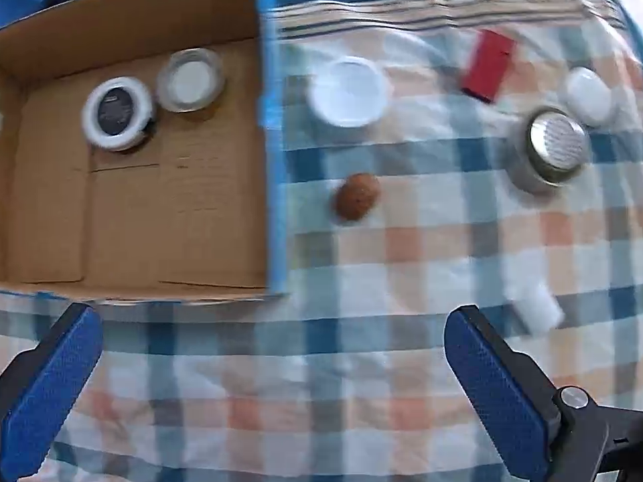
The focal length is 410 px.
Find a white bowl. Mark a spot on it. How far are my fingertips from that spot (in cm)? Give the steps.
Where the fingertips would meet: at (274, 304), depth ~ 12.9 cm
White bowl: at (351, 91), depth ~ 31.4 cm
Ahead = object depth - fingertip depth = 31.4 - 12.9 = 18.5 cm
Right of the fingertips ~ 6.2 cm
Down from the fingertips ~ -11.4 cm
Distance = sqrt(ahead**2 + right**2 + down**2) = sqrt(18.5**2 + 6.2**2 + (-11.4)**2) = 22.6 cm
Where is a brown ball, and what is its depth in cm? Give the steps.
Location: (358, 197)
Edge pixels: (338, 216), (375, 176)
Size in the image = sqrt((375 - 338)**2 + (216 - 176)**2) = 54 px
True size ~ 4.2 cm
Depth = focal length * true size / size in the image = 410 * 4.2 / 54 = 31.9 cm
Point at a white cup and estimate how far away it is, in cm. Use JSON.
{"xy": [537, 307], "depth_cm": 26.6}
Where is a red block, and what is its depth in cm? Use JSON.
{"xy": [487, 64], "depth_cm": 31.3}
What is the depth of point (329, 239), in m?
0.322
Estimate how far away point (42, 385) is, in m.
0.078
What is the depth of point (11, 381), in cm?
7.4
